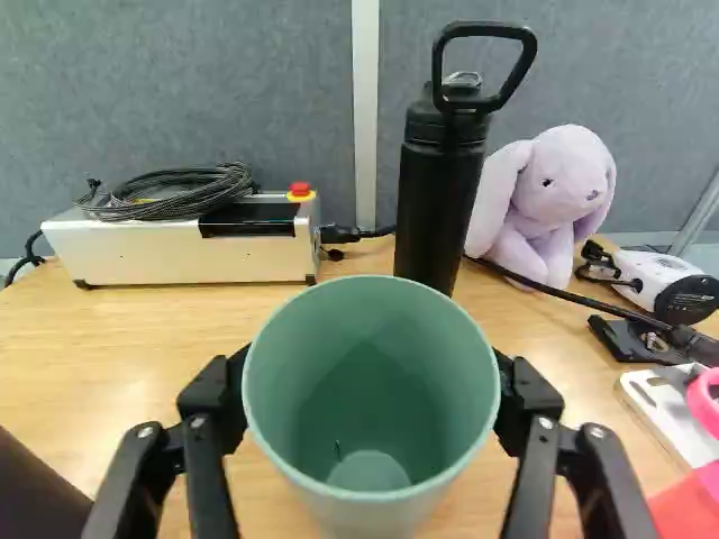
Which is nearer to the camera, would you say: the surface at (227, 58) or the purple plush rabbit seen at (551, 201)? That would be the purple plush rabbit seen at (551, 201).
Give me the difference in range between the control box seen at (180, 241) and the surface at (82, 439), the first being farther. Measure in cm. Roughly 13.3 cm farther from the camera.
What's the z-distance of the pale green cup seen at (371, 387) from the camera? Measure in cm. I'd estimate 16.9 cm.
Tell me whether the surface at (663, 168) is closer to the camera than the black bottle seen at (439, 191). No.
Is the surface at (201, 71) out past 70 cm from the camera? No.
Check: the surface at (132, 197) nearer than 91 cm to camera? Yes.
Find the depth of the surface at (281, 377). Measure in cm. 12.2 cm or so.
